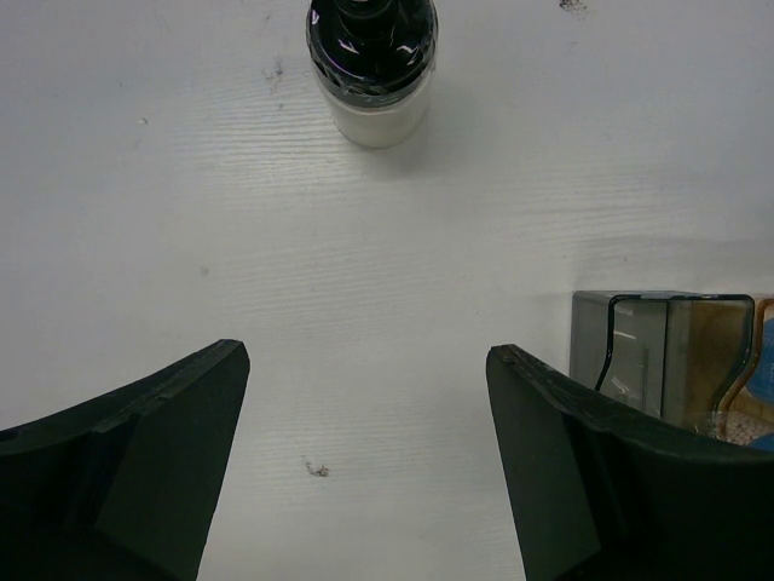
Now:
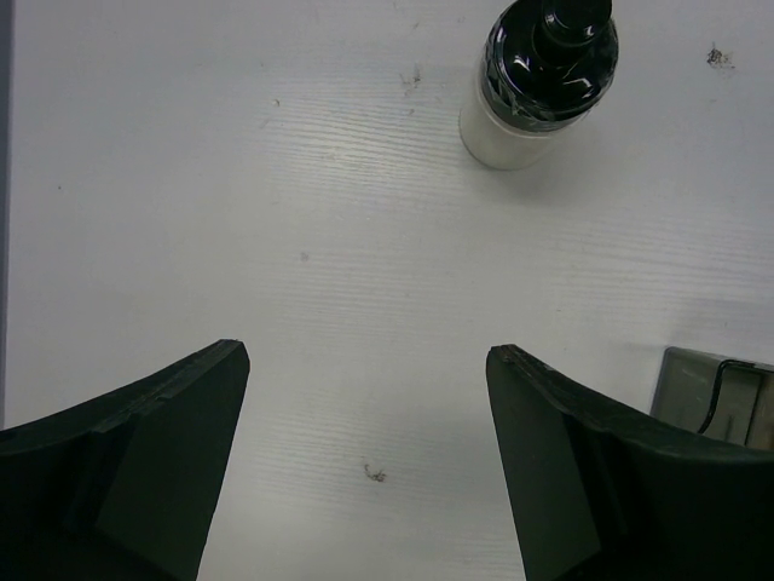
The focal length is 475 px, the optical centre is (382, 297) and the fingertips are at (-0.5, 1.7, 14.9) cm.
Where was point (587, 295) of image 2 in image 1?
[488, 257]
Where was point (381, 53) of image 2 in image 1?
[239, 52]
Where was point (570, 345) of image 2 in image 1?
[481, 308]
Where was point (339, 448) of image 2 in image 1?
[277, 452]
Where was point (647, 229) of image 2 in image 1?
[533, 180]
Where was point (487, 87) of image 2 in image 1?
[318, 72]
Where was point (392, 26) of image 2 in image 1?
[243, 22]
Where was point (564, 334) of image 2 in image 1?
[473, 299]
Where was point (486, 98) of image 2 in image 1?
[323, 83]
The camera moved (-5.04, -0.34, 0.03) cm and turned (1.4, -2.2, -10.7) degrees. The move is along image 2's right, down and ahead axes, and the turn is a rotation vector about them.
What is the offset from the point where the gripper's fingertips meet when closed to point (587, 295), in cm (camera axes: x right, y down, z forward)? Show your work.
Match in image 1: (488, 257)
Lens distortion: small
Corrected for the turn = (488, 257) rotated by (-1.4, 2.2, 10.7) degrees = (512, 291)
Parallax in x = 512 - 587 = -75 px
Pixels from centre = 512 - 382 = 130 px
Depth = (focal length × move right - pixels from centre × move ahead) / parallax = (475 × (-5.04) - 130 × 0.03) / (-75) = (-2394 - 3.9) / (-75) = -2397.9 / (-75) = 32.0 cm
Right of the camera = (x - centre x) × depth / focal length = (587 - 382) × 32.0 / 475 = 13.8 cm
Down from the camera = (y - centre y) × depth / focal length = (295 - 297) × 32.0 / 475 = -0.1 cm
Offset = (right, down, depth) - fingertips = (13.8, -0.1, 32.0) - (-0.5, 1.7, 14.9) = (14.3, -1.8, 17.1) cm
Would the fingertips close on that exact spot? no
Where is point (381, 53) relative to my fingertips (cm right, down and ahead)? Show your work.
Match in image 1: (239, 52)
Lens distortion: small
Corrected for the turn = (239, 52) rotated by (-1.4, 2.2, 10.7) degrees = (306, 49)
Parallax in x = 306 - 381 = -75 px
Pixels from centre = 306 - 382 = -76 px
Depth = (focal length × move right - pixels from centre × move ahead) / parallax = (475 × (-5.04) - (-76) × 0.03) / (-75) = (-2394 - (-2.28)) / (-75) = -2391.72 / (-75) = 31.9 cm
Right of the camera = (x - centre x) × depth / focal length = (381 - 382) × 31.9 / 475 = -0.1 cm
Down from the camera = (y - centre y) × depth / focal length = (53 - 297) × 31.9 / 475 = -16.4 cm
Offset = (right, down, depth) - fingertips = (-0.1, -16.4, 31.9) - (-0.5, 1.7, 14.9) = (0.4, -18.1, 17.0) cm
Would the fingertips close on that exact spot? no
